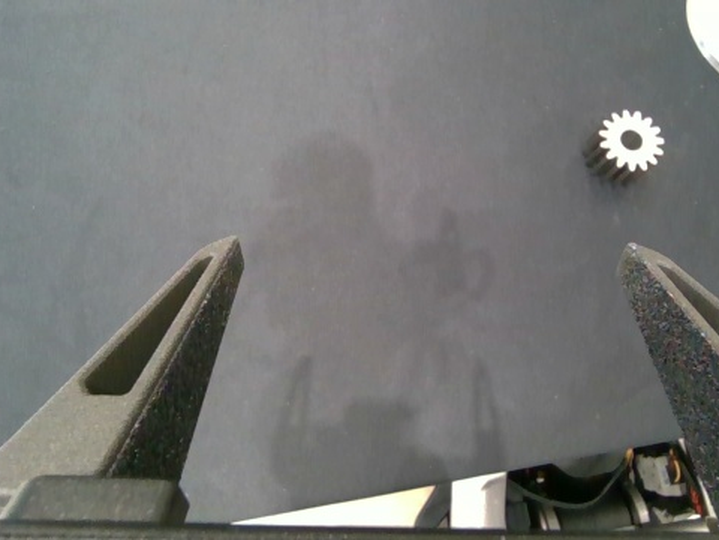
[request] The spot at column 14, row 81 is how far from the spot at column 325, row 464, in centimetres? Tell me briefly.
[reply] Close to 33 cm.
[request] The spot at column 676, row 156 is how far from the spot at column 104, row 231, in centimetres? Tell me briefly.
[reply] Close to 39 cm.
[request] The spot at column 210, row 218 is how far from the spot at column 634, row 420, in centimetres? Tell me briefly.
[reply] Close to 30 cm.
